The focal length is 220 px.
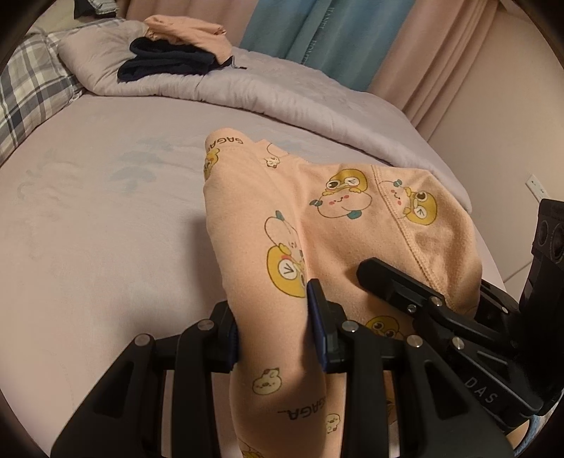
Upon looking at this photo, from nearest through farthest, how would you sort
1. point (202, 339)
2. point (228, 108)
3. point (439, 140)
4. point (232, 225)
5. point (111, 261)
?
point (202, 339) < point (232, 225) < point (111, 261) < point (228, 108) < point (439, 140)

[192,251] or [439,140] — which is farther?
[439,140]

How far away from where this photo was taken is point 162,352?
6.0cm

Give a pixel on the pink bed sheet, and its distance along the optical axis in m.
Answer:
(98,229), 0.153 m

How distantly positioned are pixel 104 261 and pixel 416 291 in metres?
0.233

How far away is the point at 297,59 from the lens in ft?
2.760

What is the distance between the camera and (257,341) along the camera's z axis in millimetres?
74

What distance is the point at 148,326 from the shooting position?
129 mm

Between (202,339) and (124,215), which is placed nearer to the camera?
(202,339)

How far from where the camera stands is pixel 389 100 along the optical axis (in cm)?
100.5

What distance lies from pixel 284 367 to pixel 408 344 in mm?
46

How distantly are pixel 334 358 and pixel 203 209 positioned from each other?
0.196m

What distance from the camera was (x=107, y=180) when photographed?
0.189m

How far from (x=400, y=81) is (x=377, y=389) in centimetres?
142.5

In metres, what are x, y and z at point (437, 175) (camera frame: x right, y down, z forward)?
(0.490, -0.173, 0.535)

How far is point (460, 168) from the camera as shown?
0.967m

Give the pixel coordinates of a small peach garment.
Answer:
[345,218]

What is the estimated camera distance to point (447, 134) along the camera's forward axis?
3.373 ft

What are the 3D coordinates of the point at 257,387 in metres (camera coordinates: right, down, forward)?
(-0.009, 0.060, 0.066)
